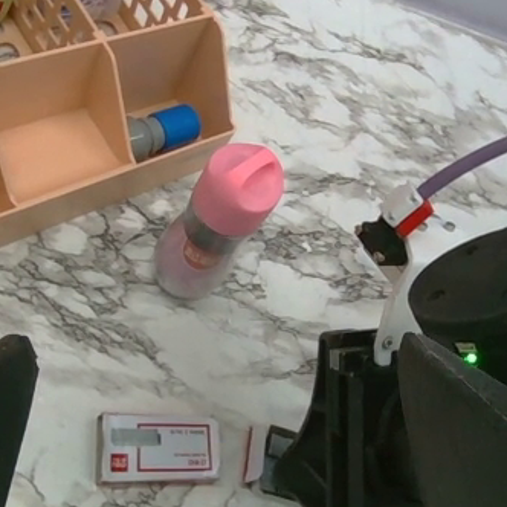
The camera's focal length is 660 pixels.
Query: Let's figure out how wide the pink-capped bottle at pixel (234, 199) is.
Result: about 3.5 centimetres
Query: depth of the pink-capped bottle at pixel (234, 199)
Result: about 33.0 centimetres
